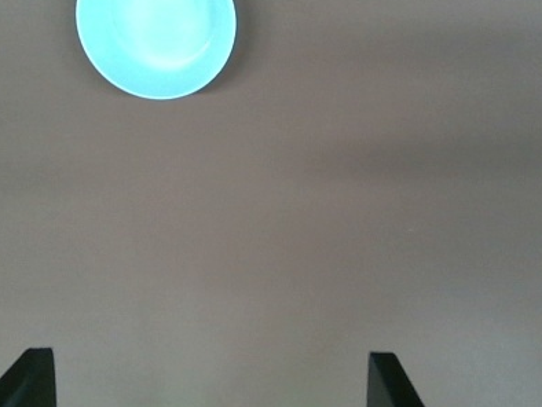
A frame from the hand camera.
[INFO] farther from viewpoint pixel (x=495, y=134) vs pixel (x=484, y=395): pixel (x=484, y=395)
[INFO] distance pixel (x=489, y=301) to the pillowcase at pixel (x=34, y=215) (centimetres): pillowcase not found
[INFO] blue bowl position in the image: (x=154, y=17)
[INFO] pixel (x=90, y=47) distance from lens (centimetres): 40.4
